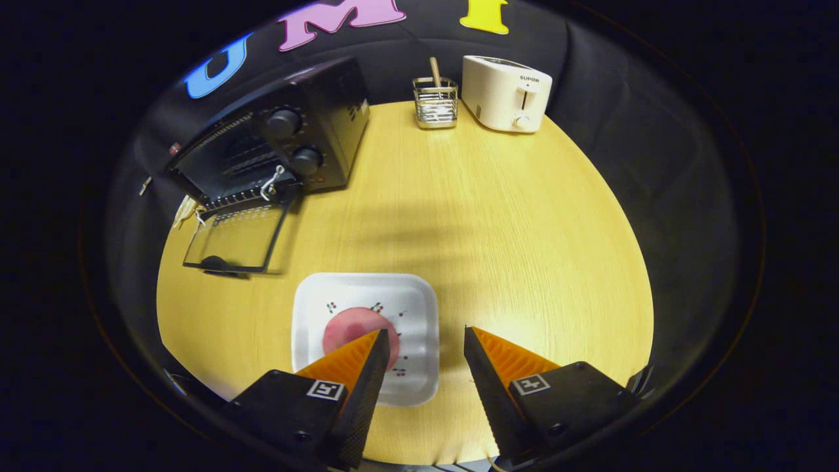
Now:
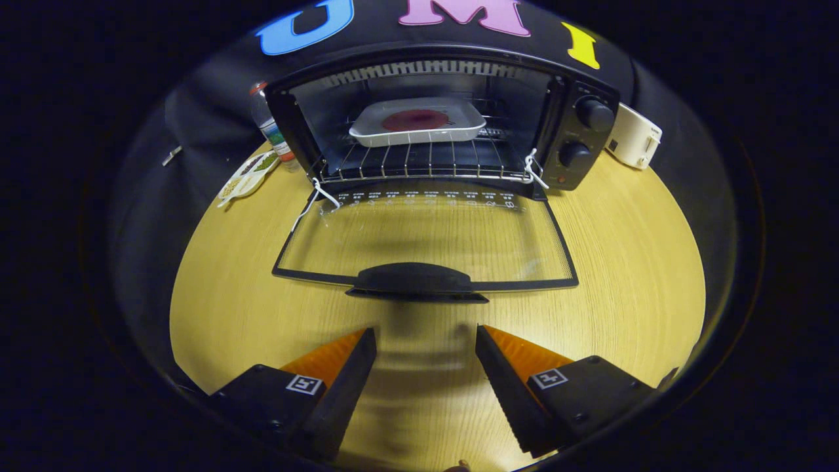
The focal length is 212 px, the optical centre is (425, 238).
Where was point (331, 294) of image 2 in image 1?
[207, 278]
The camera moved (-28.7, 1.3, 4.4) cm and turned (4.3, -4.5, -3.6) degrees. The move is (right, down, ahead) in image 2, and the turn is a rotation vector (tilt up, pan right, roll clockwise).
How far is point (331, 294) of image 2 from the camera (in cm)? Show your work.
Match in image 1: (207, 278)
Lens distortion: too large to triangulate
Depth ~ 18.4 cm
